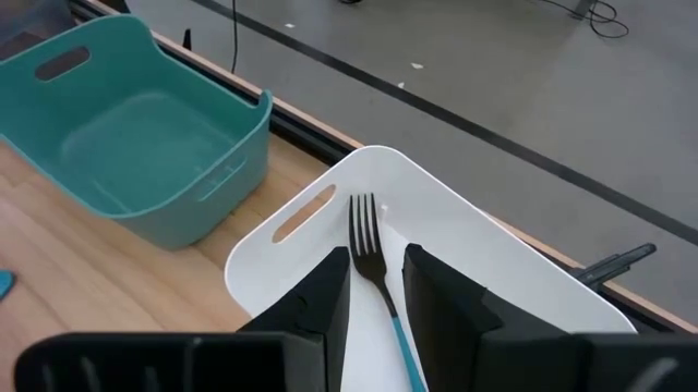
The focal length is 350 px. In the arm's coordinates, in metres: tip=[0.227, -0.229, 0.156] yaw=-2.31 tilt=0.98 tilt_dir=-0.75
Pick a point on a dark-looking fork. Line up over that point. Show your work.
Dark-looking fork: pixel (366, 254)
Spot straight below the gripper: (357, 361)
Gap right in the picture ≈ 0.008 m
Gap up in the picture ≈ 0.075 m
Picture right, in the arm's axes = (cos(yaw), sin(yaw)) = (cos(-2.31), sin(-2.31)) = (-0.674, -0.739)
Picture up, in the arm's axes = (-sin(yaw), cos(yaw)) = (0.739, -0.674)
Move = gap right × picture right + gap up × picture up = 0.008 × (-0.674, -0.739) + 0.075 × (0.739, -0.674) = (0.050, -0.056) m
Target = tip + move = (0.227, -0.229) + (0.050, -0.056) = (0.277, -0.285) m
Distance to move = √(0.050² + (-0.056)²) = 0.075 m
Lined up to begin with (within 0.02 m)? 0.075 ≥ 0.02, so no
